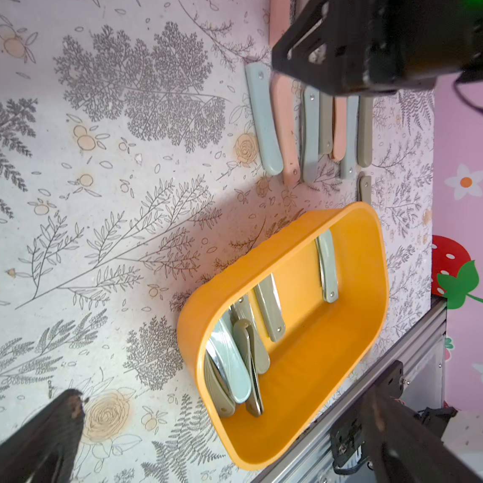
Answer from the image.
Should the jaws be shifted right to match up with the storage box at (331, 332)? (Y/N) Y
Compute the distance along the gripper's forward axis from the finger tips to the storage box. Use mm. It's 199 mm.
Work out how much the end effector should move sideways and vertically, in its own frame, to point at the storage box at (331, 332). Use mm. The gripper should go 125 mm right and 165 mm down.
